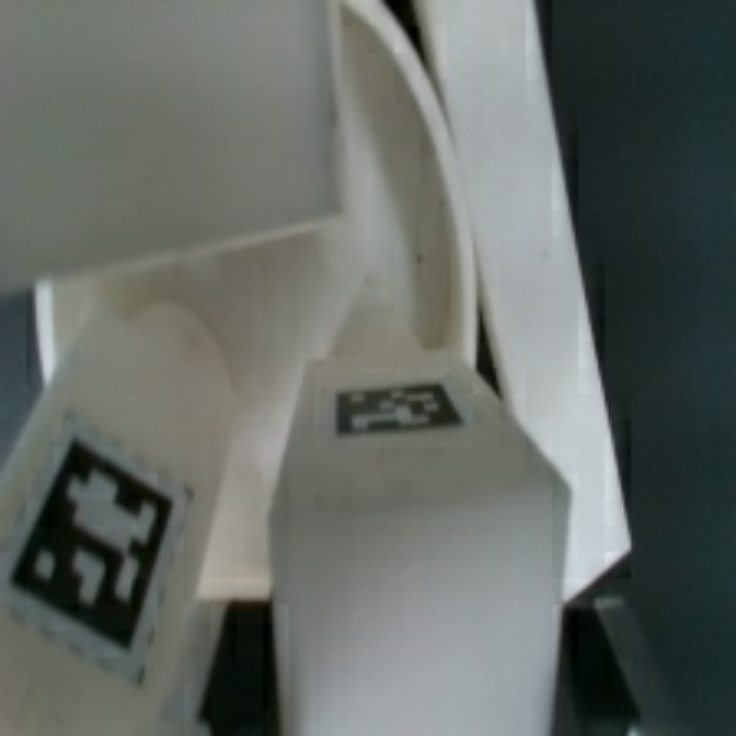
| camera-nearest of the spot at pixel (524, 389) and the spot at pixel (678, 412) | The spot at pixel (524, 389) |
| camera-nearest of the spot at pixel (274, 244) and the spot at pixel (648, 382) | The spot at pixel (274, 244) |
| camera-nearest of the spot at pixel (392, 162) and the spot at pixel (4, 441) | The spot at pixel (392, 162) |
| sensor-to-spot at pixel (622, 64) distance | 5.5 inches |
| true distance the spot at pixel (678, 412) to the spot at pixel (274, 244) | 5.0 inches |
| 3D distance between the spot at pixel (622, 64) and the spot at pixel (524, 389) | 2.3 inches |
